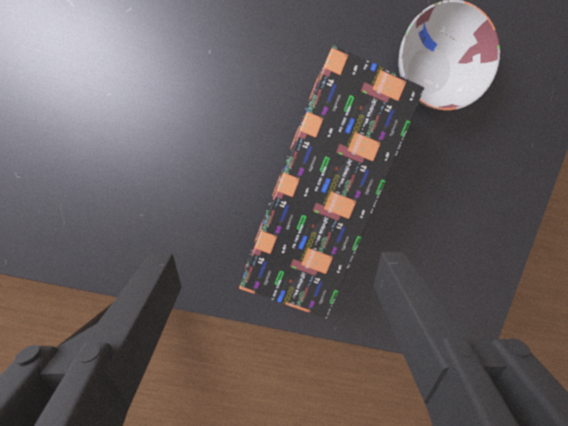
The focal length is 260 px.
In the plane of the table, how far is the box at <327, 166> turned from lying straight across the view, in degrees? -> 69
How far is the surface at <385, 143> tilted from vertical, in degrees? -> 90
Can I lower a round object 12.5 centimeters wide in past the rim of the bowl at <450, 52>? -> no
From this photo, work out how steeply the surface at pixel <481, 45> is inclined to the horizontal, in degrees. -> 58
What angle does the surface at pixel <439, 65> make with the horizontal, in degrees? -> 0
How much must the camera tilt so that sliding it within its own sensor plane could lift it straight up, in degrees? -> 82
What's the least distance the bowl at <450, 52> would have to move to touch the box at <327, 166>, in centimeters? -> 0.6
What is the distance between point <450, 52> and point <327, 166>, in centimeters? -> 18.3
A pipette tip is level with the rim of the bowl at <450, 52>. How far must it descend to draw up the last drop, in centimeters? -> 3.0
